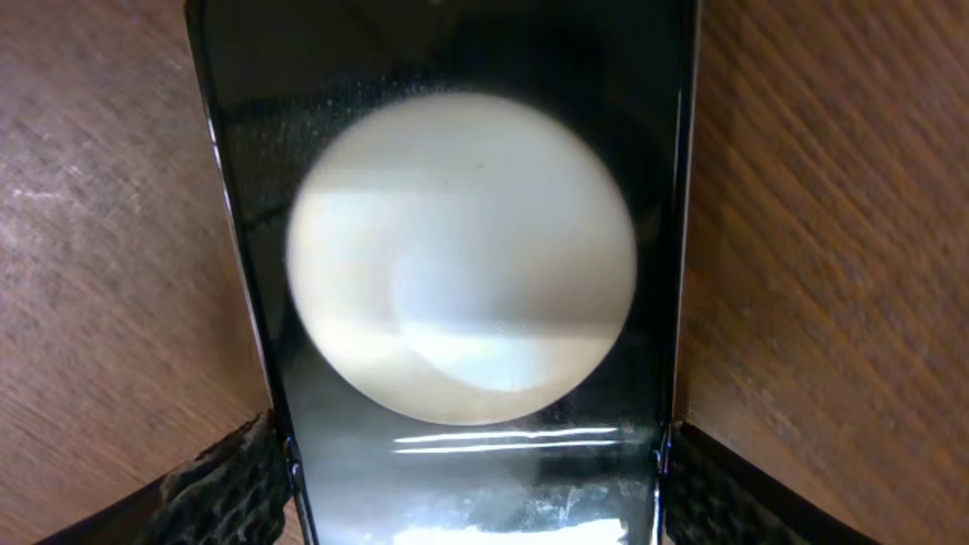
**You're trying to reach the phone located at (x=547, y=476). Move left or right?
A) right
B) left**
A

